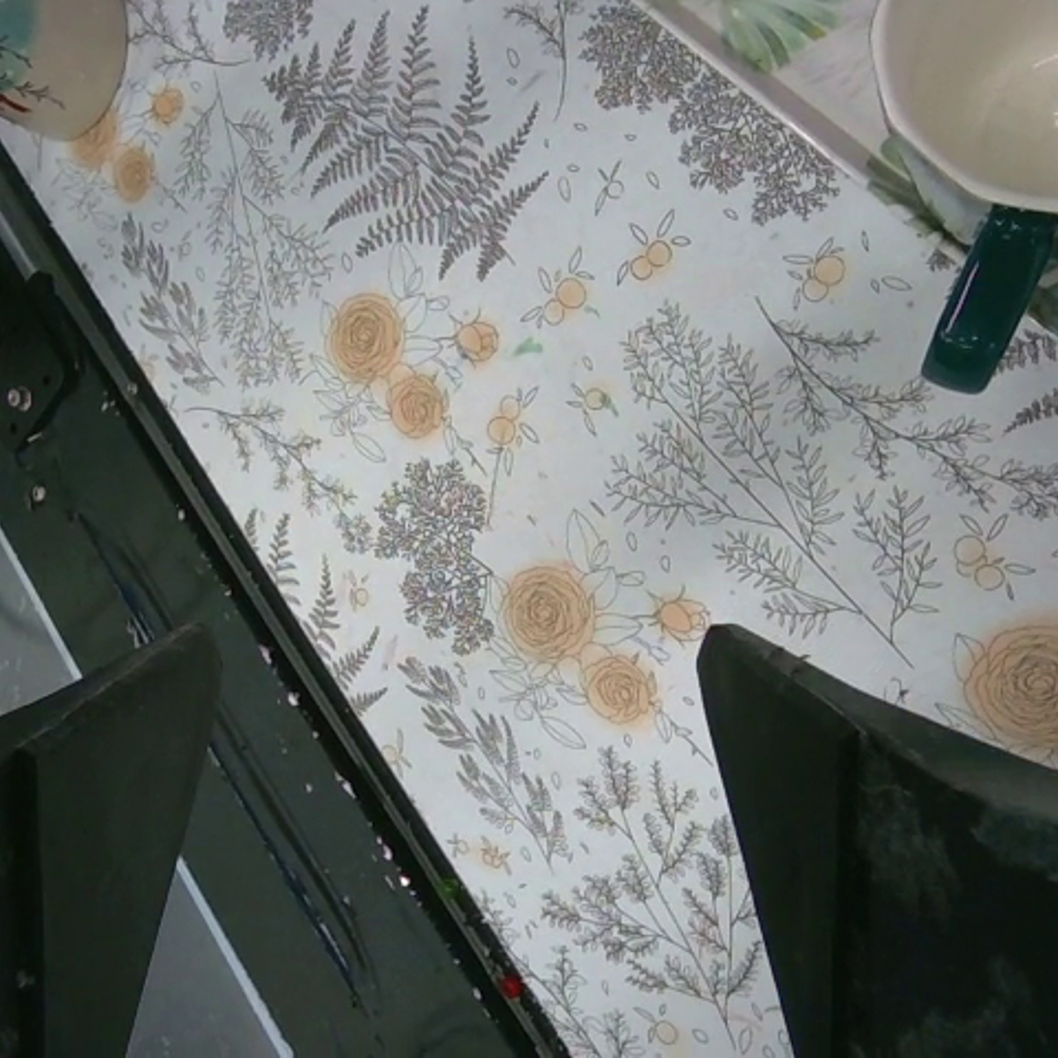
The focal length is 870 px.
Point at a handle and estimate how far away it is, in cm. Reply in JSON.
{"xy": [990, 296], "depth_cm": 18.7}
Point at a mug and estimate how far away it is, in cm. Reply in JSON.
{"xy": [1019, 100], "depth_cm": 26.2}
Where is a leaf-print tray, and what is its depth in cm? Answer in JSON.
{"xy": [794, 54], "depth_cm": 29.1}
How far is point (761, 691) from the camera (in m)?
0.121
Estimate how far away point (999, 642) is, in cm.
27.9
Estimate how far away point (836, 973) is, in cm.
9.7
